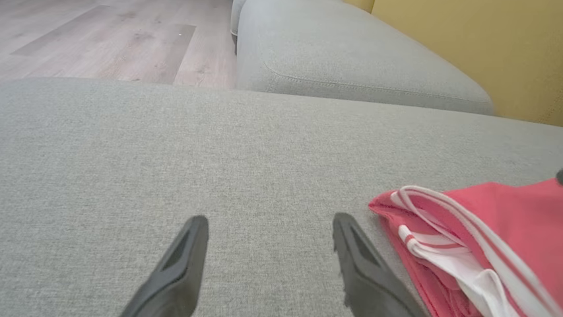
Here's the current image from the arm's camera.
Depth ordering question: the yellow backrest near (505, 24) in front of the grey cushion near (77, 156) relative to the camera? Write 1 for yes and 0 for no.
0

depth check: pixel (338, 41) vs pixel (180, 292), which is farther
Ranking pixel (338, 41) and pixel (180, 292) by depth, the farther comes out as pixel (338, 41).

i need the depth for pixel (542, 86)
In camera coordinates, pixel (542, 86) has a depth of 71.5 cm.

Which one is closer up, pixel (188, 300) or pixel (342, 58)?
In the comparison between pixel (188, 300) and pixel (342, 58), the closer to the camera is pixel (188, 300).

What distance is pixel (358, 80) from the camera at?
From where the picture was taken, pixel (358, 80) is about 69.1 cm away.

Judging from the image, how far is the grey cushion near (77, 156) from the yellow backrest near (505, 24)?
A string stretched from the grey cushion near (77, 156) to the yellow backrest near (505, 24) would measure 97.2 cm.

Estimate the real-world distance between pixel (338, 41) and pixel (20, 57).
A straight line from pixel (338, 41) to pixel (20, 57) would be 143.3 cm long.

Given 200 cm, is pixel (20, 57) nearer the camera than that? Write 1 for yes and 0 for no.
1

